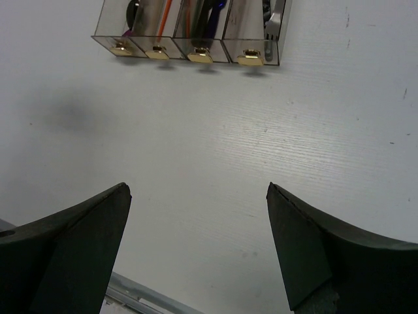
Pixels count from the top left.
- the point at (x=44, y=88) depth (cm): 54.8
- the point at (x=134, y=220) to the grey fork at (x=275, y=17) dist (cm): 39.8
- the point at (x=44, y=88) to the point at (x=399, y=163) straight line (cm): 66.1
- farther from lens, the point at (x=294, y=170) or the point at (x=134, y=220): point at (x=134, y=220)
- point-to-point distance the point at (x=294, y=170)–the point at (x=382, y=147) (cm): 11.5
- the grey fork at (x=275, y=17) depth value (cm): 39.6
- extra camera distance the point at (x=90, y=172) compared to the point at (x=399, y=163) (cm): 15.0
